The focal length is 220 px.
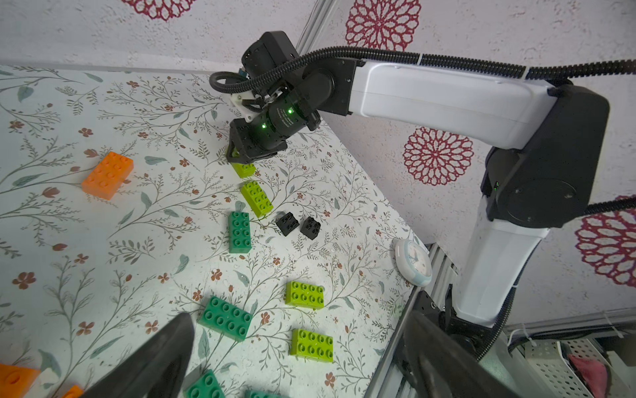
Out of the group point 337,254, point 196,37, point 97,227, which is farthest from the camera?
point 196,37

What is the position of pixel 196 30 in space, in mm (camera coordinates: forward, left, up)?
(531, 252, 374)

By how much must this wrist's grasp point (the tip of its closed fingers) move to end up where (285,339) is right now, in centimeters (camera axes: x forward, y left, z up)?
(24.2, 2.6, -15.3)

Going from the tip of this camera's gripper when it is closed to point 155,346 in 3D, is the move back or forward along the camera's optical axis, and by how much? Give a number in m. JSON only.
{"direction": "back", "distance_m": 0.022}

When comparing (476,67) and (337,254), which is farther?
(337,254)

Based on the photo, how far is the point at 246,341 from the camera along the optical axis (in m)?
0.311

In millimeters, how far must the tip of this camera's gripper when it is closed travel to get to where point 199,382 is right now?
244

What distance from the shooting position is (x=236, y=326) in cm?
29.6

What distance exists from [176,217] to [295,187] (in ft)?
0.827

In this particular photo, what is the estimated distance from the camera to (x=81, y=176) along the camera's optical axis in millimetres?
318

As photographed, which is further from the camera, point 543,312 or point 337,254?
point 543,312

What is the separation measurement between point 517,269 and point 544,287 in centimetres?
46.6

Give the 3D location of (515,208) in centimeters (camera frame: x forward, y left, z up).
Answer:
(24.0, -23.1, -1.2)

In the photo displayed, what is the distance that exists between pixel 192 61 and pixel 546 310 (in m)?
1.108

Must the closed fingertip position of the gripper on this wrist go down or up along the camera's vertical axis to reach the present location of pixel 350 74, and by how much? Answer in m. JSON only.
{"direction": "up", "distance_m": 0.182}

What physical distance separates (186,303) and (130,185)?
0.627 ft

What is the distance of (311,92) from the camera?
0.919 feet

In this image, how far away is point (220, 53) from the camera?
0.610m

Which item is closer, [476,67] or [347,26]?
[476,67]

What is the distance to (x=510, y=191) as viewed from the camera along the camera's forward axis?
0.234m

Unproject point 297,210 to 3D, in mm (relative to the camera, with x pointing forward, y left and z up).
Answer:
(484, 12, -28)

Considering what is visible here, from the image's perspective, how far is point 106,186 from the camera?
30.9 centimetres

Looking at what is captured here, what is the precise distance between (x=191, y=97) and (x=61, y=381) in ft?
1.578

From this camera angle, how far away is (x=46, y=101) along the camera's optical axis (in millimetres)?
346

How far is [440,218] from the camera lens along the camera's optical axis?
2.195 feet

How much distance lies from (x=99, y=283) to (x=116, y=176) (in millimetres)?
137

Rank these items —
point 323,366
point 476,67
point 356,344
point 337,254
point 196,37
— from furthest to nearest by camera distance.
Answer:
point 196,37 > point 337,254 > point 356,344 > point 323,366 > point 476,67
